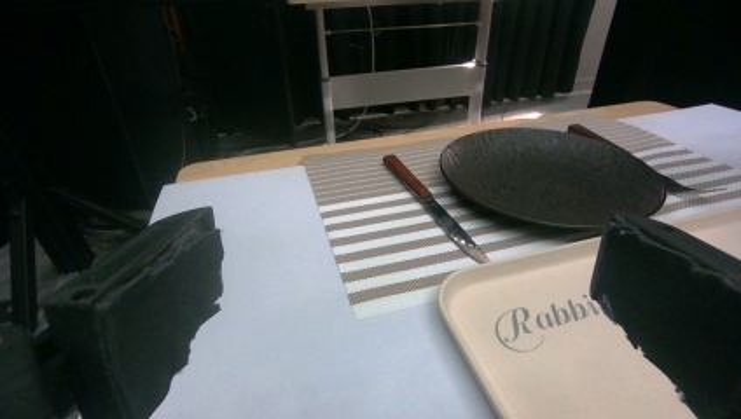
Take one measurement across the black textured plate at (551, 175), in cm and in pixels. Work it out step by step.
Actual span ≈ 20.4 cm
Opposite edges: (442, 173), (666, 183)
Span in pixels = √((666 − 442)² + (183 − 173)²) = 224 px
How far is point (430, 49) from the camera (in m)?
2.12
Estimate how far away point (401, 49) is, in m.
2.09
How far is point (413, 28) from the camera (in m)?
2.03
